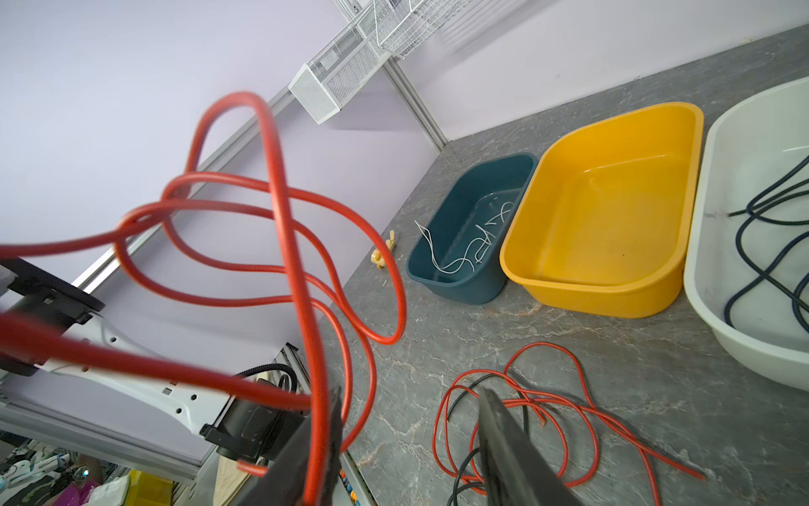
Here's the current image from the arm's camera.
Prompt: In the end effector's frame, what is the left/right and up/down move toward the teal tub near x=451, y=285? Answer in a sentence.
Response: To center the teal tub near x=451, y=285 on the tool axis, the gripper moves 5.8 cm right and 12.0 cm down.

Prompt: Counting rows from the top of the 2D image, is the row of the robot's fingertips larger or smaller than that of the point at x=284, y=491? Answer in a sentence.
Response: The row number is smaller for the robot's fingertips.

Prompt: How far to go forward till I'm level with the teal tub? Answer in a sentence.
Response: The approach depth from the fingertips to the teal tub is about 23.9 cm.

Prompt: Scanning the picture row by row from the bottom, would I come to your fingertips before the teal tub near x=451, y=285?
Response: Yes.

